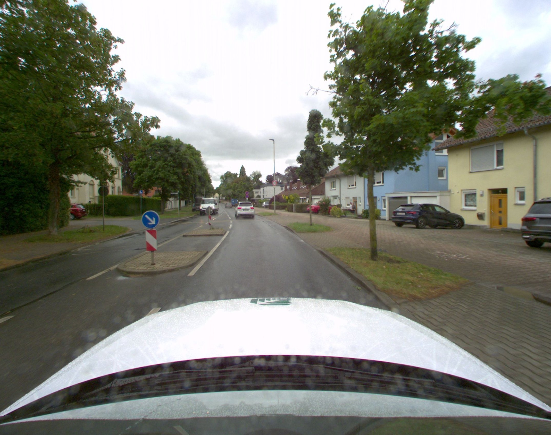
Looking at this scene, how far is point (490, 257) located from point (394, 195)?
15.7 metres

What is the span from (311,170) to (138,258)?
10.5 m

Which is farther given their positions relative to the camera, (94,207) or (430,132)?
(94,207)

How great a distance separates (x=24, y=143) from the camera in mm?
8229

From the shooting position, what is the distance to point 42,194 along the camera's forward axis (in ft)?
46.4

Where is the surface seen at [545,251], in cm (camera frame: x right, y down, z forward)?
(808, 98, 787)

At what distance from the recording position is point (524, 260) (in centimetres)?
689

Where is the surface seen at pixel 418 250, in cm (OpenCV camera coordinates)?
(466, 106, 842)

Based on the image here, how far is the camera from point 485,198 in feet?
51.7

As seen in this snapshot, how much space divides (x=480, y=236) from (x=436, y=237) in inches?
76.6

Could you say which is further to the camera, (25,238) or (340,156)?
(25,238)

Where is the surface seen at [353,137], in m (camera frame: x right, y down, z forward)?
(1.91, -1.94, 6.10)

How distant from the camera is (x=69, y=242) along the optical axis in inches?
415

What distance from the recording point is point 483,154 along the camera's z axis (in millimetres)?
15718

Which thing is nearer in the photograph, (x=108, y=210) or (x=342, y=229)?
(x=342, y=229)

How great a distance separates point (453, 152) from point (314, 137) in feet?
50.2

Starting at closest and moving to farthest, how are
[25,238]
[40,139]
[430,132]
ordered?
1. [430,132]
2. [40,139]
3. [25,238]

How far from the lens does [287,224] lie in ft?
53.2

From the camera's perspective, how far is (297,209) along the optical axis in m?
32.5

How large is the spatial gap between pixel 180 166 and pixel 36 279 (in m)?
31.7

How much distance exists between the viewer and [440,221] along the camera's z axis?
1445 centimetres

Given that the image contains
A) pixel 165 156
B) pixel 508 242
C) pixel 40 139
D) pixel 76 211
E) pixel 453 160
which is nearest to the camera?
pixel 40 139

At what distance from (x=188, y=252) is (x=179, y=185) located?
81.4 feet
